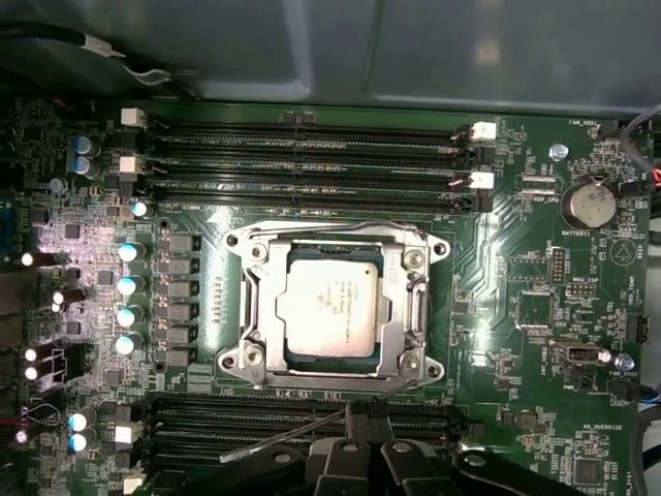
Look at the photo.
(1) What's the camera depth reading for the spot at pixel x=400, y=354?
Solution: 181 mm
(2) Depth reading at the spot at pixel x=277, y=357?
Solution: 181 mm
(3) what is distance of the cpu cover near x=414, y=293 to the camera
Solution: 181 mm
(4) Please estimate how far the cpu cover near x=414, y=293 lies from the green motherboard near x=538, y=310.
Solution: 59 mm
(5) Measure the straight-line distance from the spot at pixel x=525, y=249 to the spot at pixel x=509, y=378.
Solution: 60 mm
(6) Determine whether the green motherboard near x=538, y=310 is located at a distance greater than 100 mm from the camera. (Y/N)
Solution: Y
